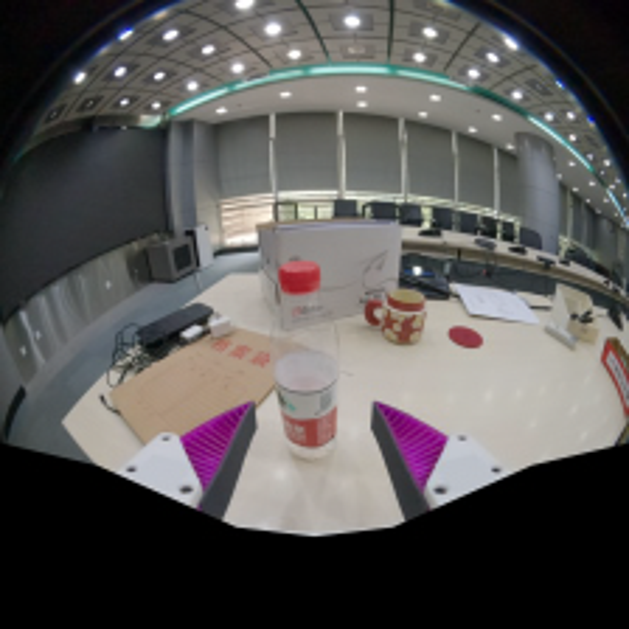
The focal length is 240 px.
What distance separates the surface at <214, 240> from the camera? Report lengths in metres. Tell me briefly.
4.60 meters, roughly.

the depth at the surface at <251, 127>? Report lengths in metres. Tell me briefly.
Roughly 3.97 meters.

Tell me the distance from the camera to the surface at <498, 270>. Report lengths in metres. Tell me briefly.
Depth: 1.71 meters.

How much distance lies between the surface at <498, 270> and the surface at <453, 386>, point to point? Report lengths in metres. Tell me briefly.
Somewhere around 2.01 meters.

Give me the depth of the surface at <212, 369>. Report lengths in metres. Tell me briefly.
It's 0.41 meters away.

Does the surface at <453, 386> appear closer to the camera than the surface at <388, 203> in this picture?
yes

